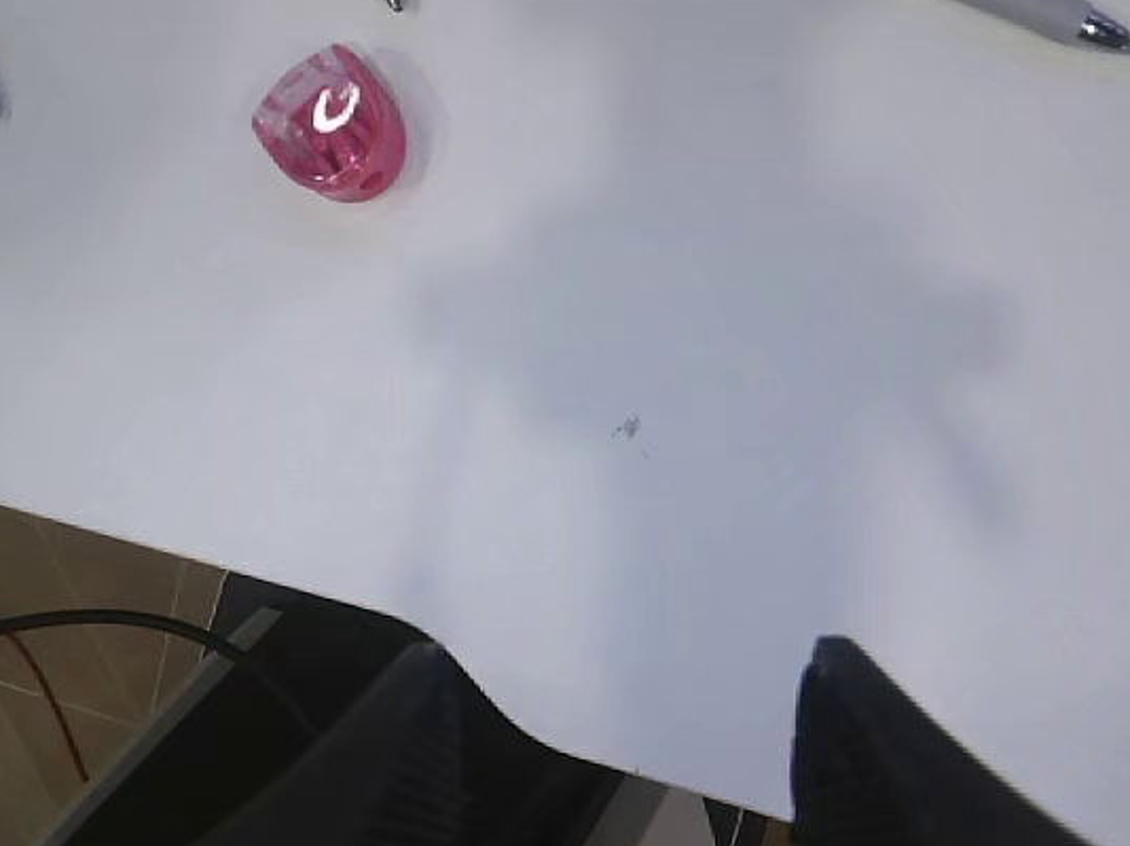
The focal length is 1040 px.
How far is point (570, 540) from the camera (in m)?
0.305
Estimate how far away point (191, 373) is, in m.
0.326
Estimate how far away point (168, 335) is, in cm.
32.7
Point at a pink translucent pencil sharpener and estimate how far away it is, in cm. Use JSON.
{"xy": [331, 123], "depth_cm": 29.5}
